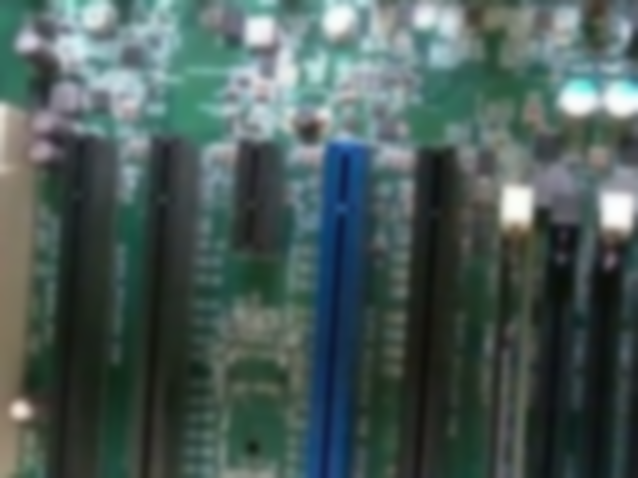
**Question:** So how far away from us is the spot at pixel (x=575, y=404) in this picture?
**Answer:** 0.18 m

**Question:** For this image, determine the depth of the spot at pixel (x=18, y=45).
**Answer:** 0.21 m

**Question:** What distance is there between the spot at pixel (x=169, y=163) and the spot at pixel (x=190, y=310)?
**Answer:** 0.03 m

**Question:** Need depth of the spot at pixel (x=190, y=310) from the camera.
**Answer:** 0.20 m

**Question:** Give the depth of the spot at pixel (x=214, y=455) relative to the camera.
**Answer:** 0.20 m

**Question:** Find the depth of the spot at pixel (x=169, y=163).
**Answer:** 0.20 m

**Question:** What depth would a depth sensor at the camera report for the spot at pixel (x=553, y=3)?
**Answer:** 0.19 m

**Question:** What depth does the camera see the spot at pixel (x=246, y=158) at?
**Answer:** 0.20 m

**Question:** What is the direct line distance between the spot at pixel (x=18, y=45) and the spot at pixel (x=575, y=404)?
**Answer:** 0.15 m

